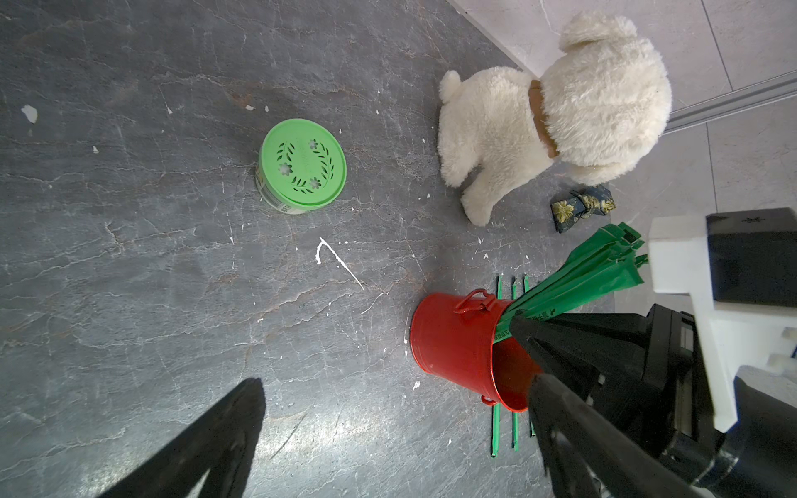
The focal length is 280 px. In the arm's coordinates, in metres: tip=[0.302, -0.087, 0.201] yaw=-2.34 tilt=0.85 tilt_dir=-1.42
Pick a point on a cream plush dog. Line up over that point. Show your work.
Cream plush dog: pixel (604, 96)
Going straight down, the gripper lands at: (277, 332)
Error right in the image ≈ 0.229 m
Error up in the image ≈ 0.197 m
Image right, in the arm's axes = (cos(yaw), sin(yaw)) = (cos(-2.34), sin(-2.34)) = (-0.696, -0.718)
Image up, in the arm's axes = (-sin(yaw), cos(yaw)) = (0.718, -0.696)
Move = error right × image right + error up × image up = 0.229 × (-0.696, -0.718) + 0.197 × (0.718, -0.696) = (-0.018, -0.302) m
Goal = tip + move = (0.302, -0.087) + (-0.018, -0.302) = (0.284, -0.389) m
Length of the move = √((-0.018)² + (-0.302)²) = 0.303 m
Lined up already (within 0.02 m)? 0.303 ≥ 0.02, so no
